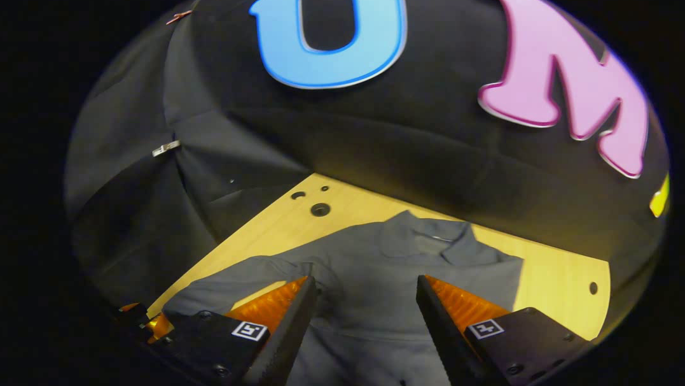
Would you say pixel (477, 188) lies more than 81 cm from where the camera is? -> nope
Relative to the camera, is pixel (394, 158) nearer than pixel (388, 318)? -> nope
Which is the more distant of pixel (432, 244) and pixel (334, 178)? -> It's pixel (334, 178).
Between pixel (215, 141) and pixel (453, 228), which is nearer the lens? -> Looks like pixel (453, 228).
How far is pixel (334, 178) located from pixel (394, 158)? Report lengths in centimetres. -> Around 28.4 cm.
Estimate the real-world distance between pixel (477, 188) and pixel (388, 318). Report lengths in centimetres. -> They're about 31.9 cm apart.
